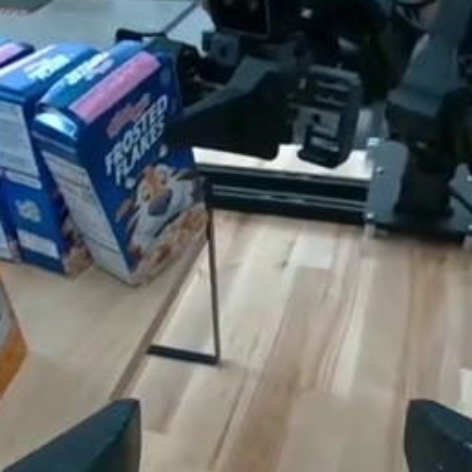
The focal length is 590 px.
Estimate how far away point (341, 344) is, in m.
0.54
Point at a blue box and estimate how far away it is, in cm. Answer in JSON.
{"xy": [10, 90], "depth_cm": 30.9}
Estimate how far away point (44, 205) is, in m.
0.35
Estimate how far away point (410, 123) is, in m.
0.57
